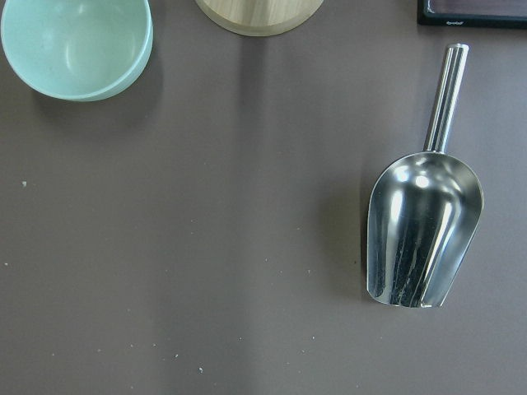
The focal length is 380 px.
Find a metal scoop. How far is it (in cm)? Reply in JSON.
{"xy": [426, 197], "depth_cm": 34.5}
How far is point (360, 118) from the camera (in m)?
0.38
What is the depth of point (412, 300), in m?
0.36
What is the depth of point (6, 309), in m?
0.38
